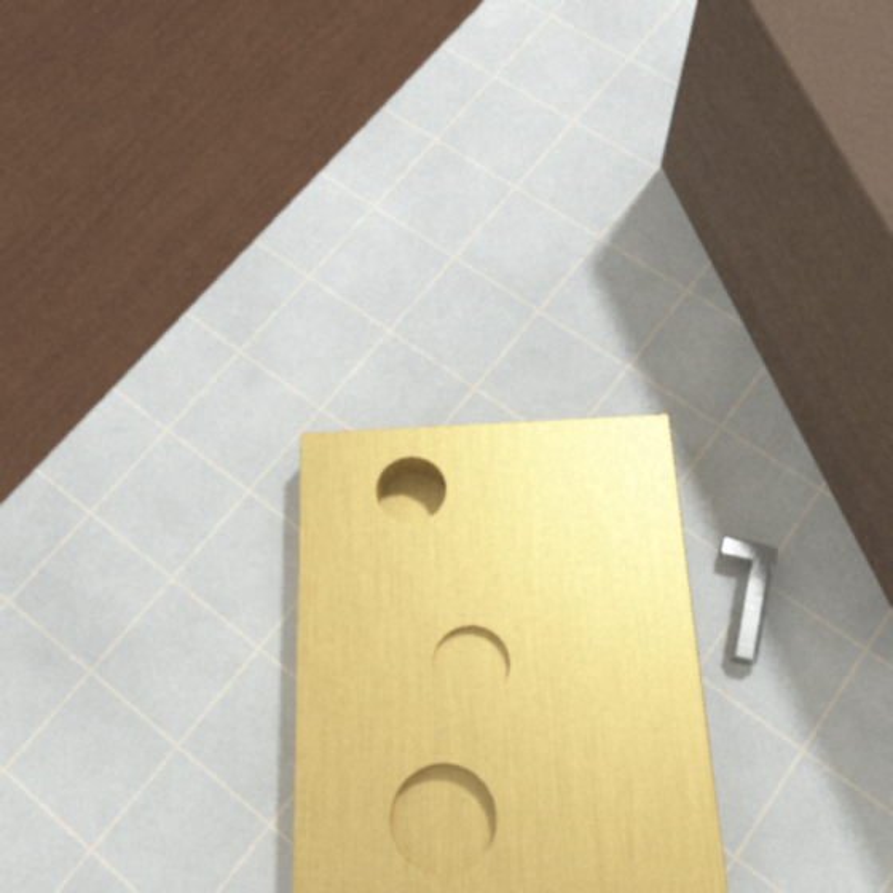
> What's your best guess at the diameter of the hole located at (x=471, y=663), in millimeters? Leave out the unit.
23
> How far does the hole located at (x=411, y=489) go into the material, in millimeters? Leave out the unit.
15
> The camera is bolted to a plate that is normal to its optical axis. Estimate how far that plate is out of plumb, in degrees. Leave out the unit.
67
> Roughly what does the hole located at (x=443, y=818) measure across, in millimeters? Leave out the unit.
30
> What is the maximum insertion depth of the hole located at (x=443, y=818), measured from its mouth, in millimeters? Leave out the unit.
6
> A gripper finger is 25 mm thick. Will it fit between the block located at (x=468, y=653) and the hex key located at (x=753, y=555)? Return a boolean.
false
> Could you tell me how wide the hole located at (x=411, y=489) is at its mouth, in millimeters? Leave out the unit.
22
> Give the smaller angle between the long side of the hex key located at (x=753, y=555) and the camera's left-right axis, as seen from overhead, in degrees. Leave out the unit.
75
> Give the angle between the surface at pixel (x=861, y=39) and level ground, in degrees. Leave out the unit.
0
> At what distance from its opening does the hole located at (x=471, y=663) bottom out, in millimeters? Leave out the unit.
4
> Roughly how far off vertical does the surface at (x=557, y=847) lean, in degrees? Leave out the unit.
90
